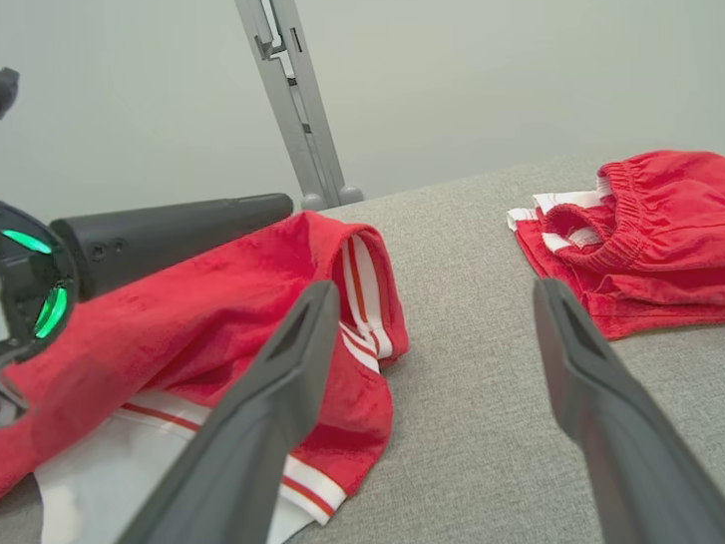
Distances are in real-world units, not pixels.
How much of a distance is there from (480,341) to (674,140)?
781 mm

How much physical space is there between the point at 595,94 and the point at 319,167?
48.9 cm

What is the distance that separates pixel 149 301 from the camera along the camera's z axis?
0.924 feet

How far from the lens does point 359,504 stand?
231 millimetres

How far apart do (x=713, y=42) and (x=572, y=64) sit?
9.44 inches

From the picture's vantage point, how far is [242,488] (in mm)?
67

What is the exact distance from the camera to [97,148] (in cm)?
82.6

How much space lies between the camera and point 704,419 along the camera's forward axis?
220mm

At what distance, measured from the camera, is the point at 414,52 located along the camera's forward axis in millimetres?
758

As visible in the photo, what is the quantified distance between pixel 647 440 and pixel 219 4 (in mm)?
813

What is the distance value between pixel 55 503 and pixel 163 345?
10.3cm

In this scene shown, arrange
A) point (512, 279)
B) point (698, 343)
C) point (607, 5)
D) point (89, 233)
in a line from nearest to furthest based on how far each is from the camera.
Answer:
point (89, 233), point (698, 343), point (512, 279), point (607, 5)

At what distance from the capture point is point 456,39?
74.5cm

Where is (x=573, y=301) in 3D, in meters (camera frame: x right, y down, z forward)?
(0.043, 0.006, 0.096)

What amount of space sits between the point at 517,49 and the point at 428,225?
491mm

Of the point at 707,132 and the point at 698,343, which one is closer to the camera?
the point at 698,343

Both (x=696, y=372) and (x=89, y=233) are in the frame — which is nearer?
(x=89, y=233)

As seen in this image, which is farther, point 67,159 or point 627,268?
point 67,159

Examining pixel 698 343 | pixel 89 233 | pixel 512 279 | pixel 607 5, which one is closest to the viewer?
pixel 89 233

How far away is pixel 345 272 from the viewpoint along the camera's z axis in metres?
0.24

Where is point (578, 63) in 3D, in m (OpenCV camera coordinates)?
(0.354, -0.342, 0.760)

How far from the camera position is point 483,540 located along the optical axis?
0.21 meters

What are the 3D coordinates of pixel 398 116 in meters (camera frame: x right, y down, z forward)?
(0.060, -0.259, 0.811)
